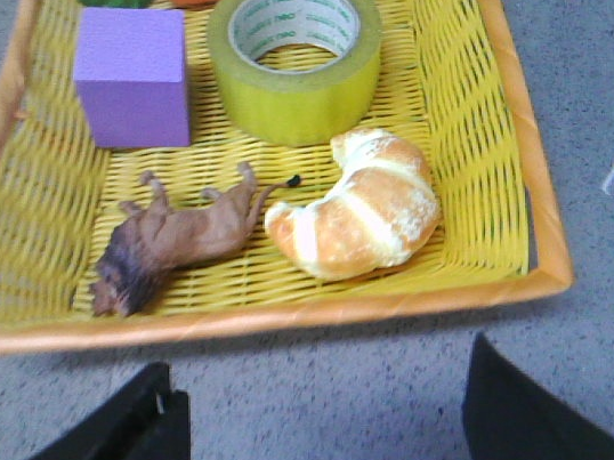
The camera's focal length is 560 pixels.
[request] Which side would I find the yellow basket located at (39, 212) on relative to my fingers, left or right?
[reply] left
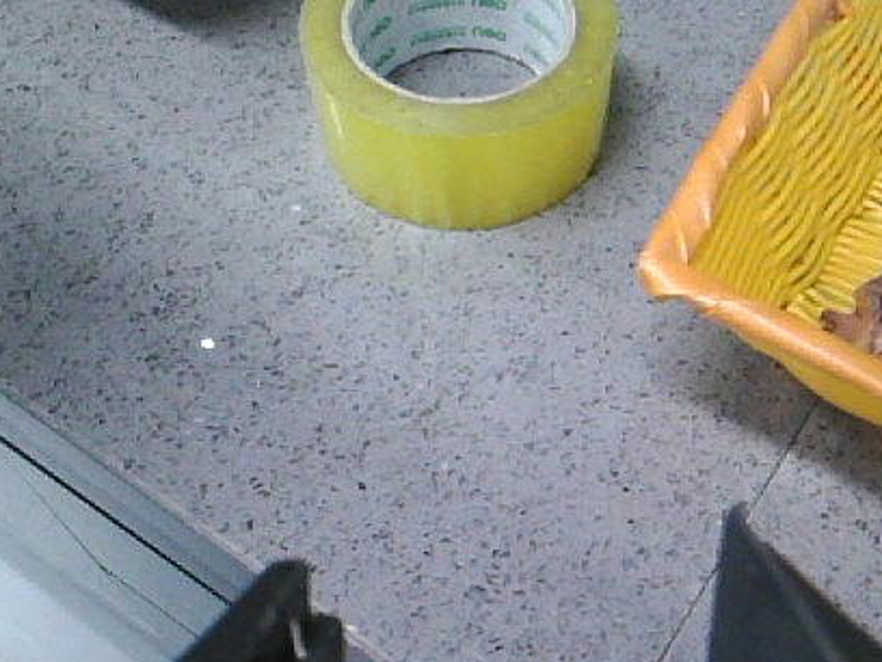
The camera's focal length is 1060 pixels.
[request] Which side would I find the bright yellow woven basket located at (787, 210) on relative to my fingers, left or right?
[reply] right
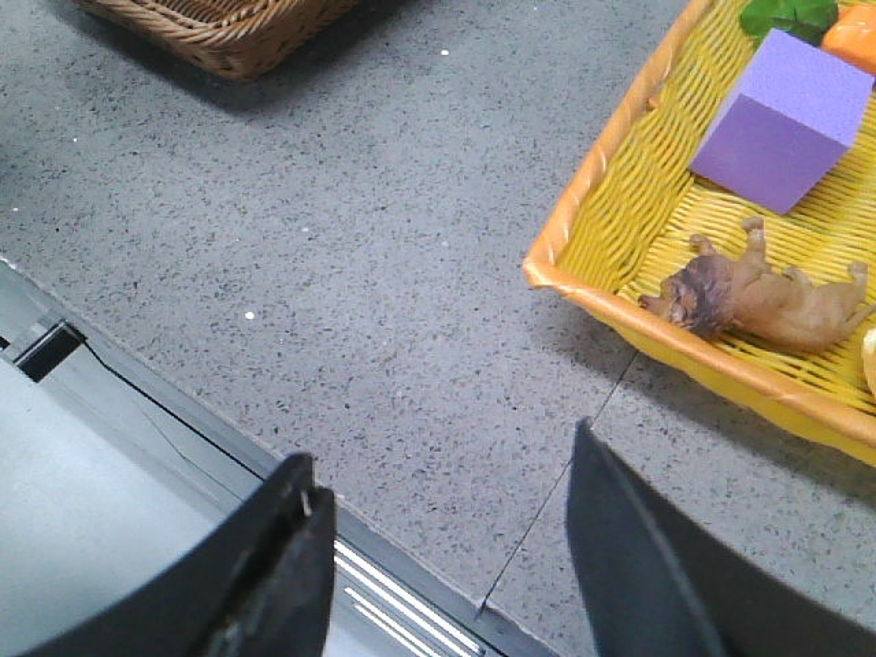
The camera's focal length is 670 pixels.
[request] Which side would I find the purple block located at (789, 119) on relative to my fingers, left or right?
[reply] right
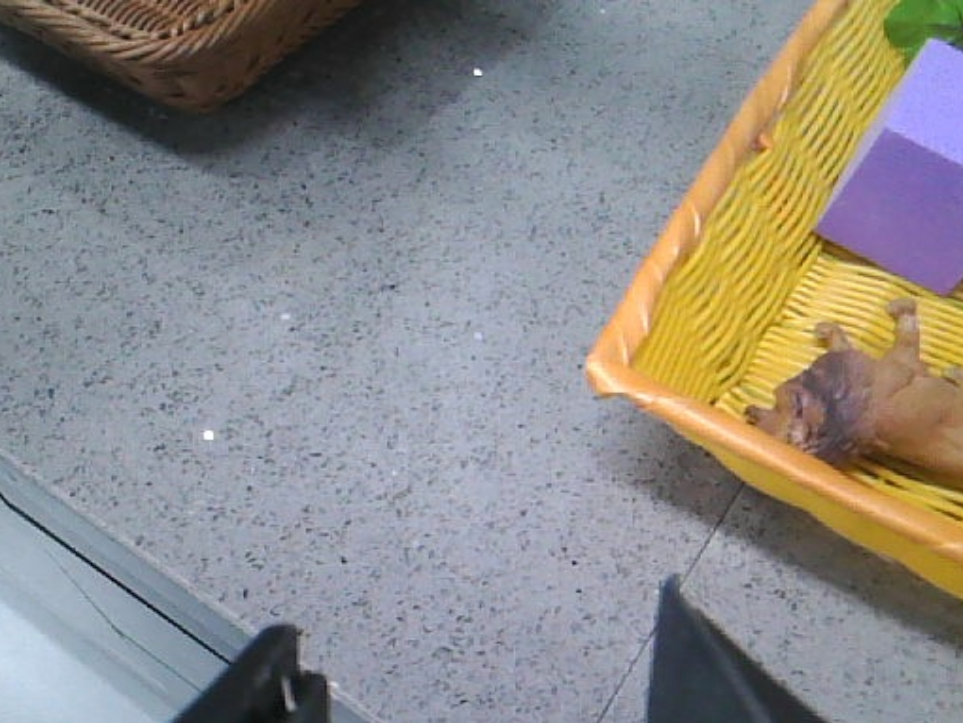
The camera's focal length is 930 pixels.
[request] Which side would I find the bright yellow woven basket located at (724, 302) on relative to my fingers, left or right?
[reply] right
